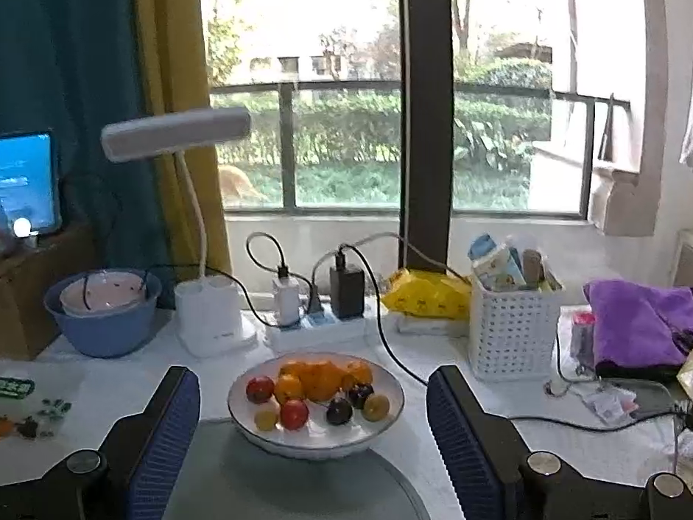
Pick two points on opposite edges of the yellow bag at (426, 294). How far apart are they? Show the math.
Physical span ≈ 6.8 cm
Edge pixels: (424, 319), (429, 271)
Span in the image = √((429 - 424)² + (319 - 271)²) = 48 px
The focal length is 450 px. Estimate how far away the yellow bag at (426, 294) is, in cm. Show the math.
Distance = focal length · physical span / span in the image = 450 · 6.8 / 48 = 63.8 cm
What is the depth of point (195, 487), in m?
0.353
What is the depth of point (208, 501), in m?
0.339
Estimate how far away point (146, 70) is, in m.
0.514
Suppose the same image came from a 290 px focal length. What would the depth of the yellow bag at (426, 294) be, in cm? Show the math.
Distance = focal length · physical span / span in the image = 290 · 6.8 / 48 = 41.1 cm
